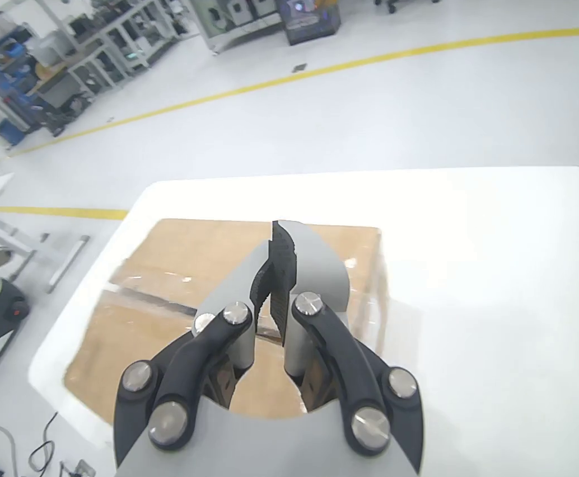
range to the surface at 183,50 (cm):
389.5
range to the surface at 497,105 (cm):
130.6
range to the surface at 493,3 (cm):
186.9
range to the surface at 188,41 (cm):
408.5
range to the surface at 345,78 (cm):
191.1
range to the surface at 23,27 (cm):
360.0
